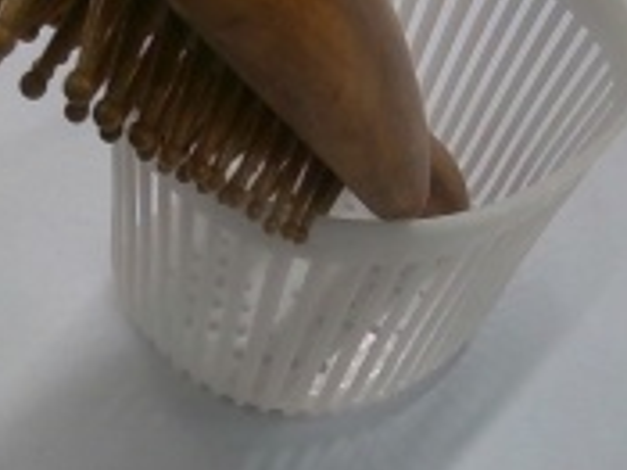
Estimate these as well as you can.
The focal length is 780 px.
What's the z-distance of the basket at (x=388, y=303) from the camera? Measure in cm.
Roughly 17.0 cm from the viewpoint.
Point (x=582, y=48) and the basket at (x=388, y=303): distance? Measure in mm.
101 mm
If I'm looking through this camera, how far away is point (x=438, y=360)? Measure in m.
Roughly 0.224 m.
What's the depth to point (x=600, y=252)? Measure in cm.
Approximately 29.3 cm.
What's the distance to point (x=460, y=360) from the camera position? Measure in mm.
It's about 247 mm away.
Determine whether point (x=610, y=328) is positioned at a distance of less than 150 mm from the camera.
No.
